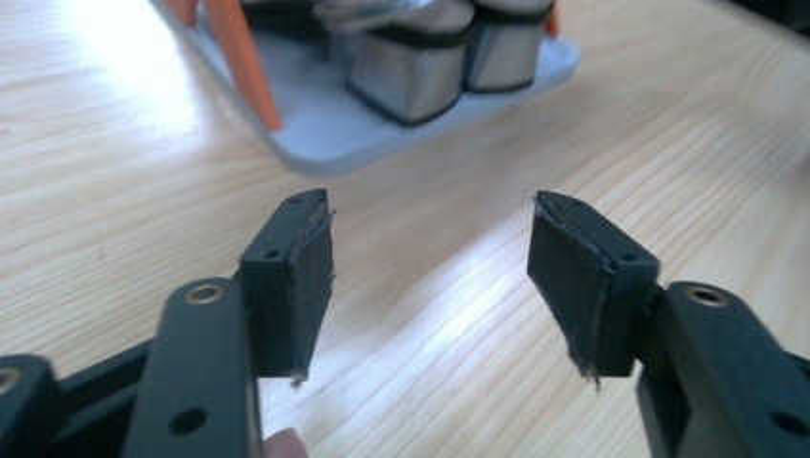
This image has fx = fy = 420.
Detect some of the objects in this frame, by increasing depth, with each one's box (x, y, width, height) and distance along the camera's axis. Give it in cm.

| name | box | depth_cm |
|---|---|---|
| orange plastic rod | [202, 0, 81, 130] | 18.9 |
| metal container | [348, 0, 126, 126] | 20.4 |
| gray plastic tray | [183, 13, 396, 163] | 21.5 |
| metal container | [464, 0, 88, 92] | 23.4 |
| orange plastic rod | [546, 0, 16, 38] | 31.1 |

